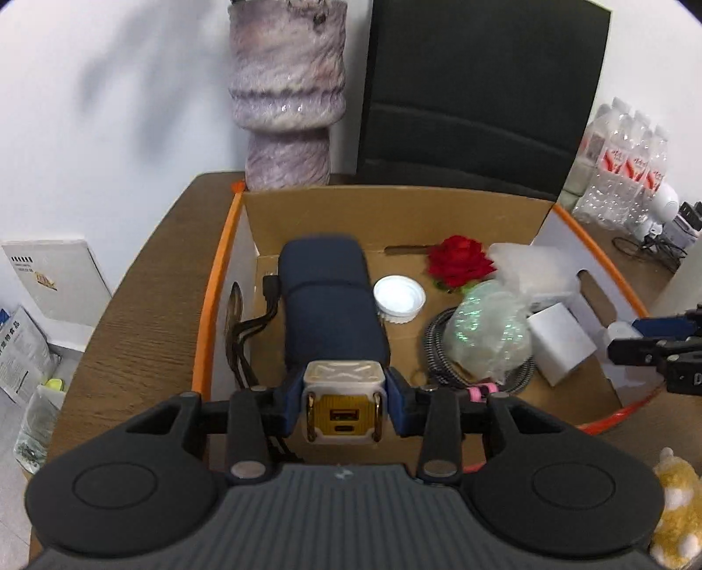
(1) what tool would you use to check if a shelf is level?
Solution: a spirit level
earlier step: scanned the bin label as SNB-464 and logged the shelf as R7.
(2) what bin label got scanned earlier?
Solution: the bin label scanned was SNB-464.
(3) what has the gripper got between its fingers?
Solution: a small white and gold block with ports
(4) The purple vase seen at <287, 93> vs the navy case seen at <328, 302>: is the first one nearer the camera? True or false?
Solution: False.
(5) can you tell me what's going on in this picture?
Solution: a black gripper is working over an open box of assorted items on a wooden table, with a marbled vase and some plastic bottles behind it.
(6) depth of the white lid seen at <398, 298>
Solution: 0.255 m.
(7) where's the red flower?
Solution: inside the open box
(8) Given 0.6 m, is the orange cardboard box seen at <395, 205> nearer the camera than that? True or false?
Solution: True.
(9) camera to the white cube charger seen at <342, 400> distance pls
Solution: 0.125 m.
